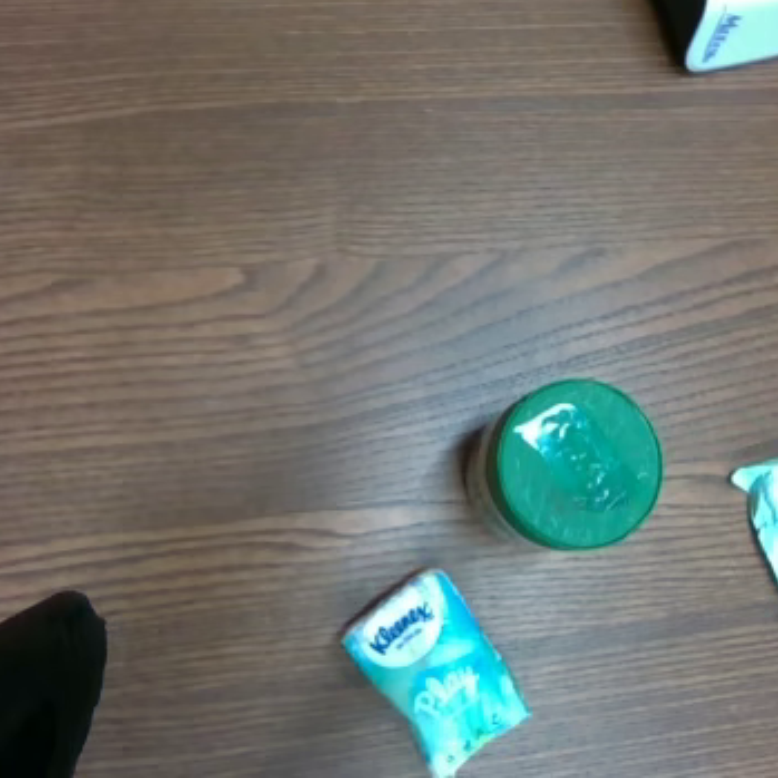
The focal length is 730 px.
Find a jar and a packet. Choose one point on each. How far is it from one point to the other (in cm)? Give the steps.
Jar: pixel (565, 462), depth: about 27.1 cm
Packet: pixel (422, 652), depth: about 30.2 cm
Offset across the image: about 10.0 cm
Depth offset = 30.2 - 27.1 = 3.1 cm
Distance = sqrt(offset across the image^2 + depth offset^2) = sqrt(10.0^2 + 3.1^2) = 10.5 cm
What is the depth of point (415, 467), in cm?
34.9
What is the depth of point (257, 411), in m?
0.343
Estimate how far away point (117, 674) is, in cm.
31.2
